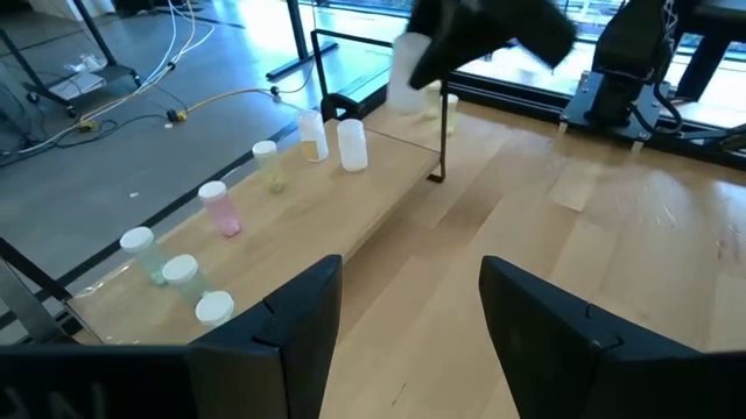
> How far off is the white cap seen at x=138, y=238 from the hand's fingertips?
~12.8 in
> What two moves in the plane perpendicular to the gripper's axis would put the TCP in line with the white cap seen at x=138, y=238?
9.0 in left; 3.3 in down
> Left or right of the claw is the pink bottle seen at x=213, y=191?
left
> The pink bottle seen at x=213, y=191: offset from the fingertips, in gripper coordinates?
7.0 in left; 2.2 in down; 10.7 in forward
